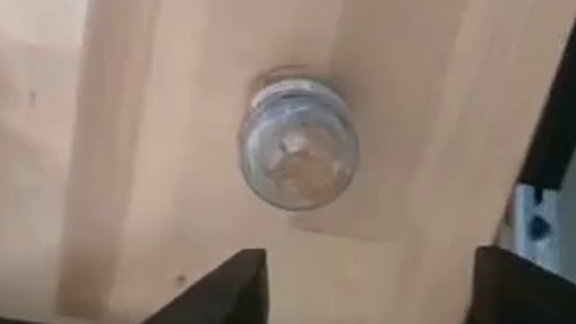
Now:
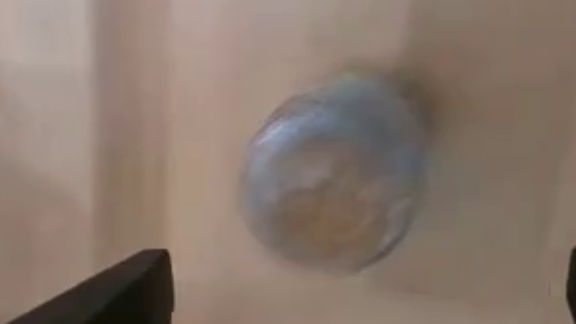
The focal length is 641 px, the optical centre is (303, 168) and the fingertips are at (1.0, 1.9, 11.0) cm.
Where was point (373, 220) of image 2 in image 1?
[335, 178]
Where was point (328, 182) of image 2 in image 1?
[307, 152]
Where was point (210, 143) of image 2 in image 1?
[176, 117]
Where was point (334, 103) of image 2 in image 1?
[304, 97]
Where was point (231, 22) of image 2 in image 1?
[208, 27]
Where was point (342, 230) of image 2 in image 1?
[312, 183]
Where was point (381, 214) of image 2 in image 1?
[340, 174]
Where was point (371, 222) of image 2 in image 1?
[334, 179]
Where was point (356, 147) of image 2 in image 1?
[322, 128]
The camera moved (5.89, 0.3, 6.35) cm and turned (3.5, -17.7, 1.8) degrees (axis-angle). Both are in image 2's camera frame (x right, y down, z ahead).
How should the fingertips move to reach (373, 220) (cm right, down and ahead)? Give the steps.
Match in image 1: (335, 178)
Lens distortion: small
Corrected for the turn = (335, 178) rotated by (-3.5, 17.7, -1.8) degrees = (545, 215)
Disparity in x = 545 - 373 = 172 px
Pixels from centre = 545 - 303 = 242 px
Depth = (focal length × move right - pixels from centre × move ahead) / disparity = (641 × 5.89 - 242 × 6.35) / 172 = (3775.49 - 1536.7) / 172 = 2238.79 / 172 = 13.0 cm
Right of the camera = (x - centre x) × depth / focal length = (373 - 303) × 13.0 / 641 = 1.4 cm
Down from the camera = (y - centre y) × depth / focal length = (220 - 168) × 13.0 / 641 = 1.1 cm
Offset = (right, down, depth) - fingertips = (1.4, 1.1, 13.0) - (1.0, 1.9, 11.0) = (0.4, -0.8, 2.0) cm
If I closed now, would that point be between the fingertips? no
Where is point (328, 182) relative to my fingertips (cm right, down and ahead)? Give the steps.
Match in image 1: (307, 152)
Lens distortion: small
Corrected for the turn = (307, 152) rotated by (-3.5, 17.7, -1.8) degrees = (512, 188)
Disparity in x = 512 - 328 = 184 px
Pixels from centre = 512 - 303 = 209 px
Depth = (focal length × move right - pixels from centre × move ahead) / disparity = (641 × 5.89 - 209 × 6.35) / 184 = (3775.49 - 1327.15) / 184 = 2448.34 / 184 = 13.3 cm
Right of the camera = (x - centre x) × depth / focal length = (328 - 303) × 13.3 / 641 = 0.5 cm
Down from the camera = (y - centre y) × depth / focal length = (182 - 168) × 13.3 / 641 = 0.3 cm
Offset = (right, down, depth) - fingertips = (0.5, 0.3, 13.3) - (1.0, 1.9, 11.0) = (-0.5, -1.6, 2.3) cm
If I closed now, would that point be between the fingertips? no
